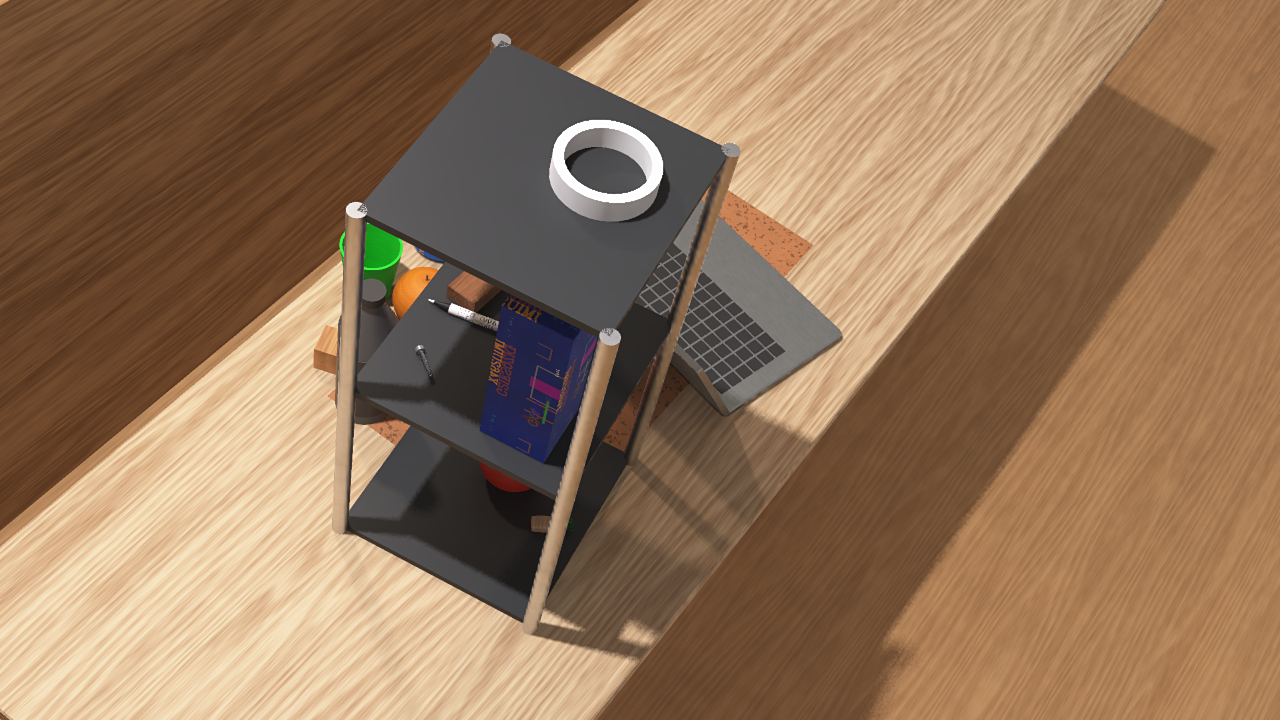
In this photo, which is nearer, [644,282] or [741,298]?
[644,282]

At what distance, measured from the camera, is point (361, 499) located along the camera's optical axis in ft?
5.56

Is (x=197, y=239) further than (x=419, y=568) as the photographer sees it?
Yes

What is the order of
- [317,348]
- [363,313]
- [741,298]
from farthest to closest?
[741,298] > [317,348] > [363,313]

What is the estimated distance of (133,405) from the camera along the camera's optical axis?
238.5cm

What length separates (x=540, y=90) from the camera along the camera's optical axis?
4.550ft

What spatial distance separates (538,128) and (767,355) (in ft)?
2.07

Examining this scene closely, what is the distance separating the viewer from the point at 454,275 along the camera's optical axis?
157.3 centimetres

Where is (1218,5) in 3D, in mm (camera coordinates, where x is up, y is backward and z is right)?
(804, -3539, 1311)

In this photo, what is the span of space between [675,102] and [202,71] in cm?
63.1

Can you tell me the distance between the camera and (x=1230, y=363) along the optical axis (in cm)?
289.8

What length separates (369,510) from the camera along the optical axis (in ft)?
5.54

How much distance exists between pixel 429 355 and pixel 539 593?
0.27 m

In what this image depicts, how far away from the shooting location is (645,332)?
1.57 metres

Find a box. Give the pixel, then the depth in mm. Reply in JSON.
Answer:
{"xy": [534, 378], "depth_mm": 1369}

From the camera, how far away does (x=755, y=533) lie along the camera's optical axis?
249.4cm

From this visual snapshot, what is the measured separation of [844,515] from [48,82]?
138.8 cm

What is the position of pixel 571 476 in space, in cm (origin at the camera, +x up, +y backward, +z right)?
(-10.4, -139.3, -6.1)
